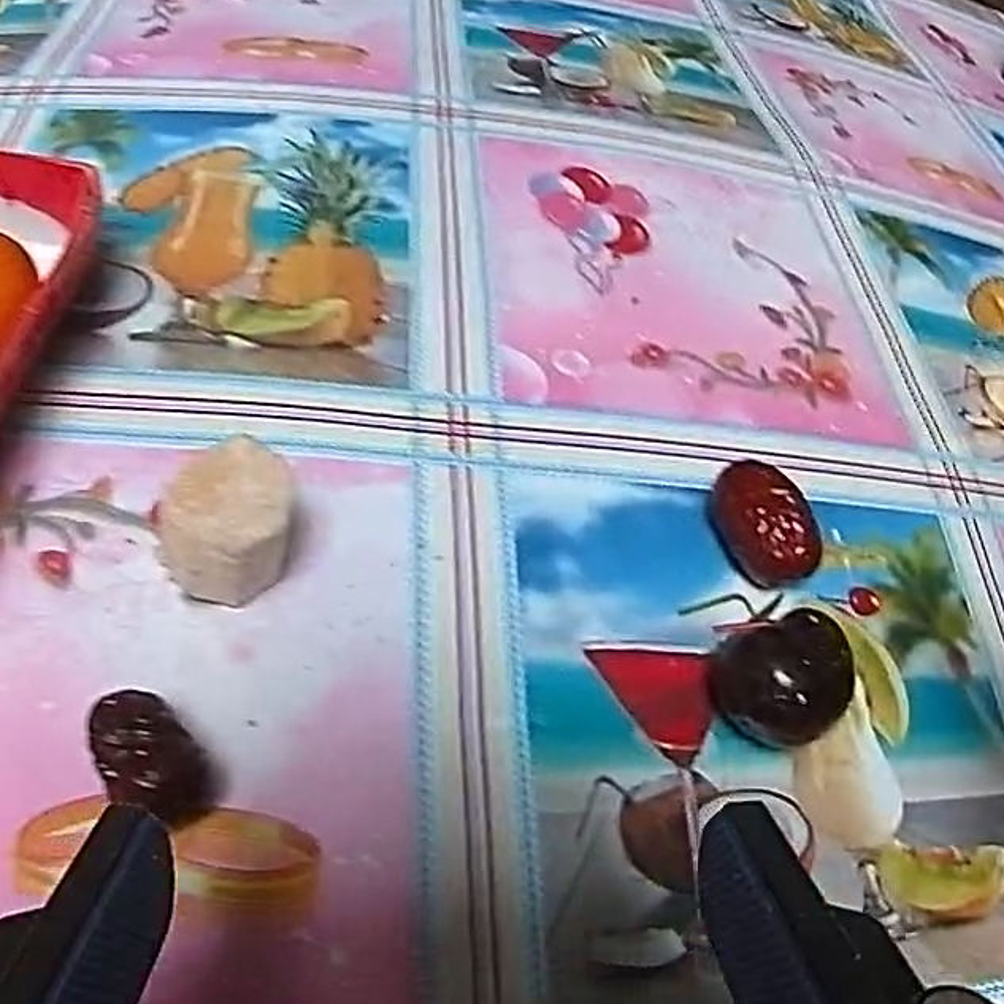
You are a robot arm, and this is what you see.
Turn this picture through a full turn: is the pale chunk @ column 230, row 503 then on the right or left of it?
[A] right [B] left
B
Hit the pale chunk sideways toward the nearest side edge of the frame. Which way is that, left or right?
[A] left [B] right
A
